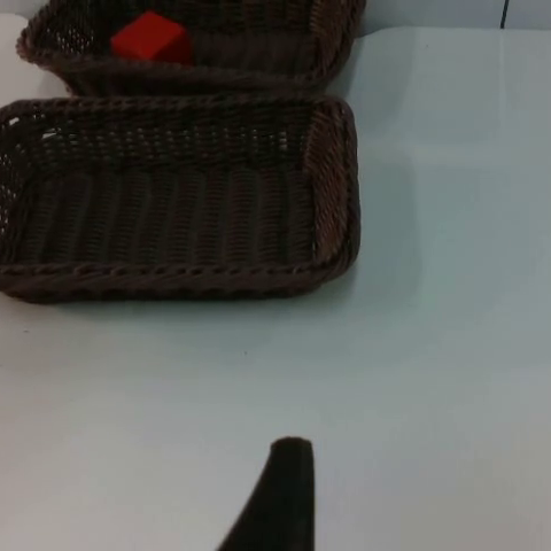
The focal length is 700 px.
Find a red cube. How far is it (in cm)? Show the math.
Position in the image: (154, 38)
Edge pixels: (115, 33), (190, 40)
Size in pixels = √((190 − 115)² + (40 − 33)²) = 75 px
Real size ≈ 6.5 cm
Depth = focal length × real size ÷ size in pixels = 700 × 6.5 ÷ 75 = 60.7 cm
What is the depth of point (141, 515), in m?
0.409
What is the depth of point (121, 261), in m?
0.522
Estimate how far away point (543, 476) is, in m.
0.407
